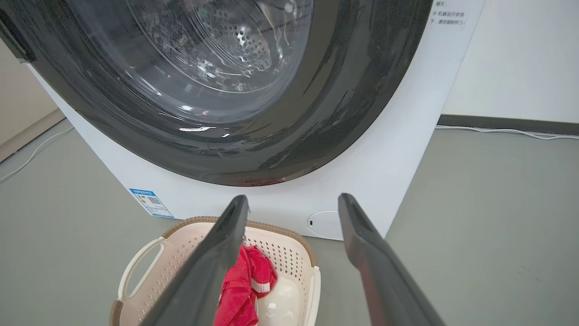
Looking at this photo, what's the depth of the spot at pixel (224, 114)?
Roughly 325 millimeters.
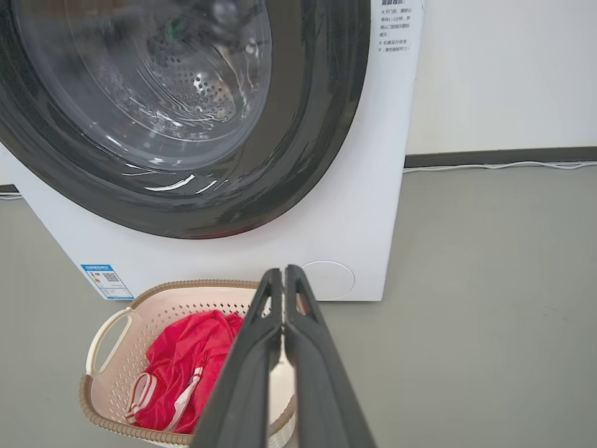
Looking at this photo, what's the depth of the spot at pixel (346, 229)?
Roughly 484 millimeters.
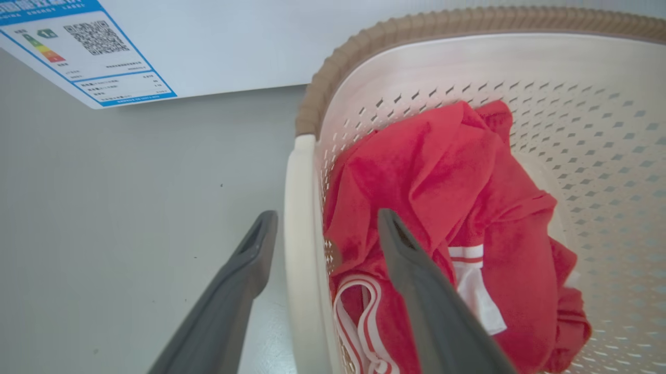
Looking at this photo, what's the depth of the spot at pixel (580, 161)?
Roughly 227 millimeters.
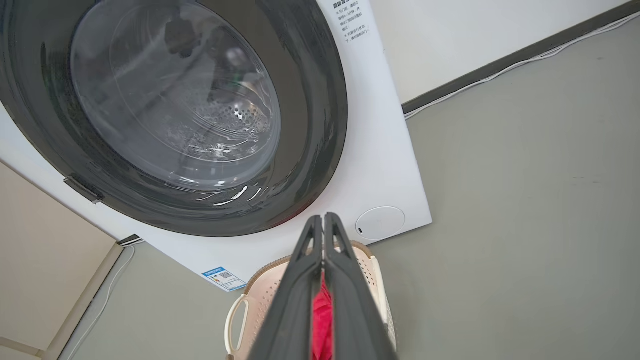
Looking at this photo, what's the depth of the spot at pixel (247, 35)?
Roughly 279 millimeters.
